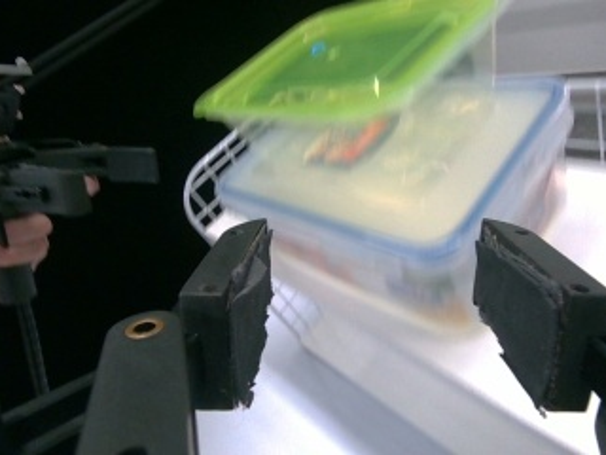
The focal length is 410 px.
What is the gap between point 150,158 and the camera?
0.983ft

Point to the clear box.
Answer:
(411, 200)

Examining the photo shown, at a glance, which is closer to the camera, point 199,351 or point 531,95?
point 199,351

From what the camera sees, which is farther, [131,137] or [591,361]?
[131,137]

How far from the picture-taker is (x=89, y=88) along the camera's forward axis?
3.415 ft

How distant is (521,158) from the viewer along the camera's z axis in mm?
165

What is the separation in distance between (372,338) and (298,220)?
27.9 centimetres

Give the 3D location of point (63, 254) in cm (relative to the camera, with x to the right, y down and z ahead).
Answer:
(-62.2, 7.2, 112.8)

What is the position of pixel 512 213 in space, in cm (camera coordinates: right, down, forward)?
(8.8, -0.6, 16.6)

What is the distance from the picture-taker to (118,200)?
45.39 inches

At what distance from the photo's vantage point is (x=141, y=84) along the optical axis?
1100 millimetres

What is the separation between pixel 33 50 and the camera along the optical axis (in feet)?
3.199

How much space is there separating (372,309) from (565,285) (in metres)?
0.168

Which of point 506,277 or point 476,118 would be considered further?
point 476,118

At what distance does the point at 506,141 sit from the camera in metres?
0.175

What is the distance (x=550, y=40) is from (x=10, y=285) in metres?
1.754

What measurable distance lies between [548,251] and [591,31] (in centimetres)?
170.8

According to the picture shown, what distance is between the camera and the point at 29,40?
967 millimetres
